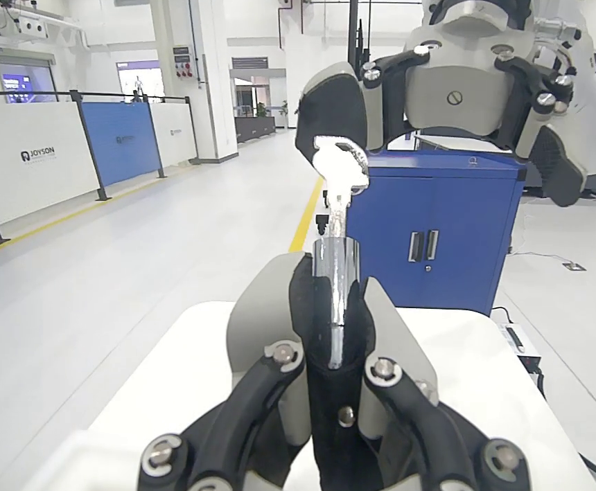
The depth of point 567,352 is 1.32 metres.
The camera depth at point 202,85 is 5.53 metres.
In this image, point 41,221 is behind point 540,235 by roughly 0.72 metres.
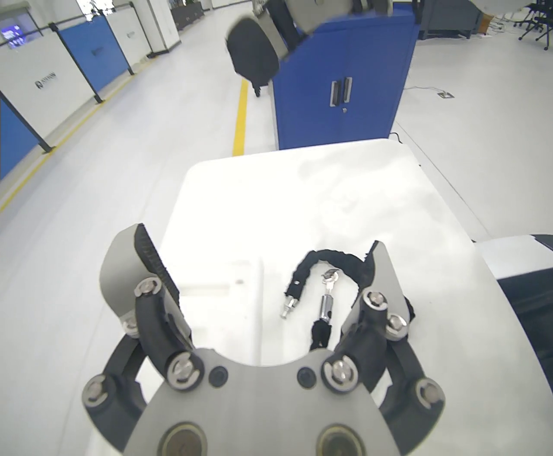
The depth of point 147,226 is 1.34 metres.
The camera depth at point 178,125 is 2.16 metres.
In this image, point 50,160 is behind point 189,271 by roughly 1.87 metres.
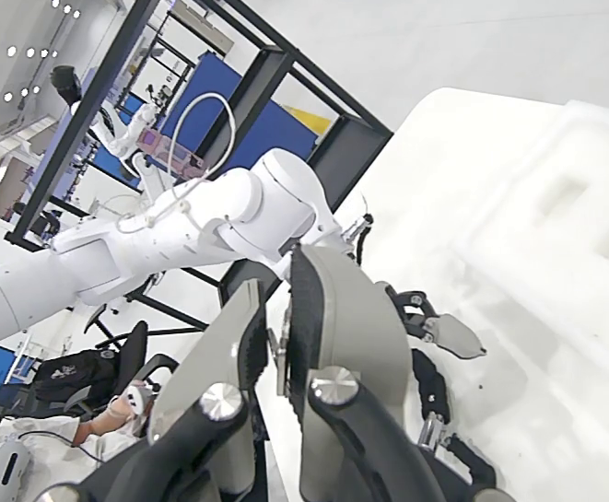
The depth of point 158,69 is 4.17 metres.
The camera depth at point 501,435 is 0.40 metres.
In this image, point 556,133 is behind point 357,287 by roughly 0.38 metres.
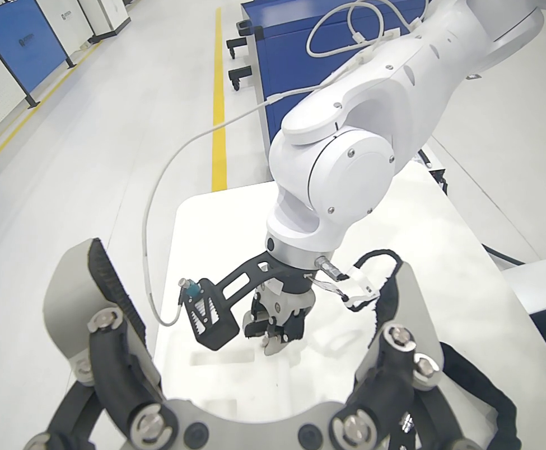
The depth of point 494,71 is 2.14 metres.
The camera depth at point 137,67 is 3.35 metres.
In this image, point 102,121 is behind point 427,244 by roughly 2.00 metres.
